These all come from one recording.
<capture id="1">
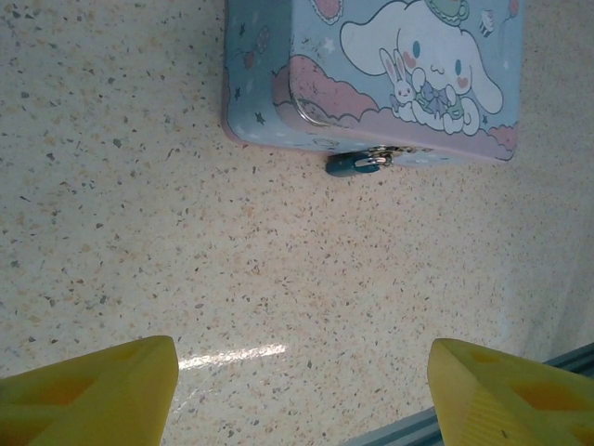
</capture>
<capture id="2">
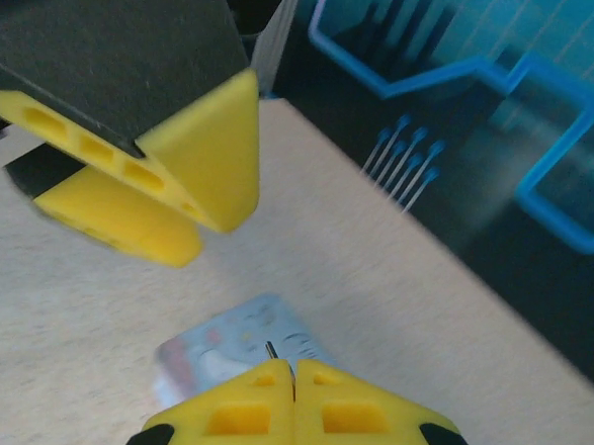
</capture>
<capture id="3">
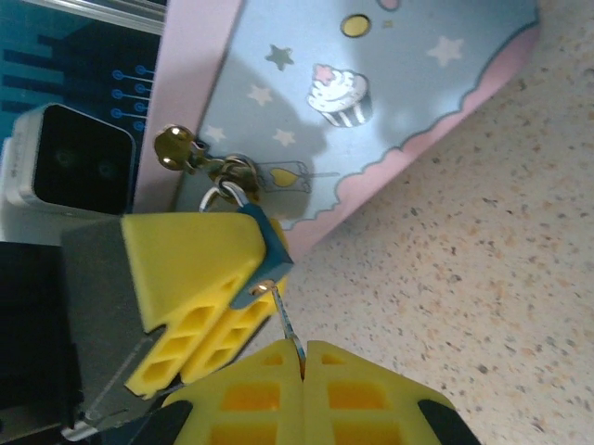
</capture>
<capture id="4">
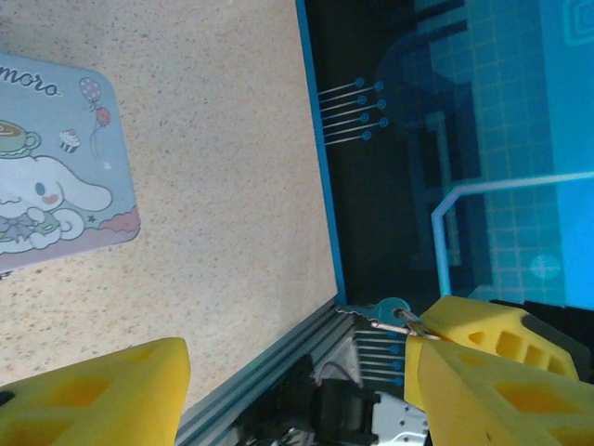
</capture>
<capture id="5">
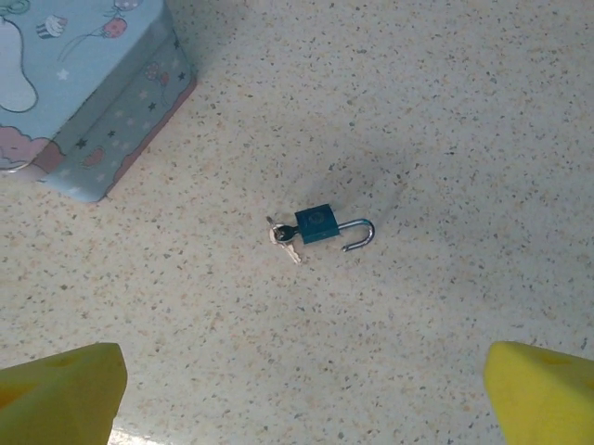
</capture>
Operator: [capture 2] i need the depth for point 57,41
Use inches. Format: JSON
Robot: {"result_in": 3.0}
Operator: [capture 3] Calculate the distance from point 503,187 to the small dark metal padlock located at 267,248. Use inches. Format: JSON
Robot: {"result_in": 3.7}
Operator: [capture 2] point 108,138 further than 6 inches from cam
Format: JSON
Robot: {"result": false}
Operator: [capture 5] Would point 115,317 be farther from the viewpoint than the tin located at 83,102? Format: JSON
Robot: {"result": true}
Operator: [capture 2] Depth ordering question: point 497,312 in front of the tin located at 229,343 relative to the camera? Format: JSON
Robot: {"result": false}
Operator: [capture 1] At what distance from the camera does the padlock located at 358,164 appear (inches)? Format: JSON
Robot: {"result_in": 8.6}
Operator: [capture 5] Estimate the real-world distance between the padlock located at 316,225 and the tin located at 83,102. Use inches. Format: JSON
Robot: {"result_in": 5.8}
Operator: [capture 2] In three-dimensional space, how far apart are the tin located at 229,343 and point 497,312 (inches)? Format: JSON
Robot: {"result_in": 17.5}
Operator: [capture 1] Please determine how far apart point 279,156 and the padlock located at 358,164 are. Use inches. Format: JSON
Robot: {"result_in": 1.9}
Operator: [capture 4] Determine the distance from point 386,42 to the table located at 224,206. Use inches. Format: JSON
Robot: {"result_in": 19.2}
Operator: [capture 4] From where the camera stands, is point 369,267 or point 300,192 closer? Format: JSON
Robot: {"result": "point 300,192"}
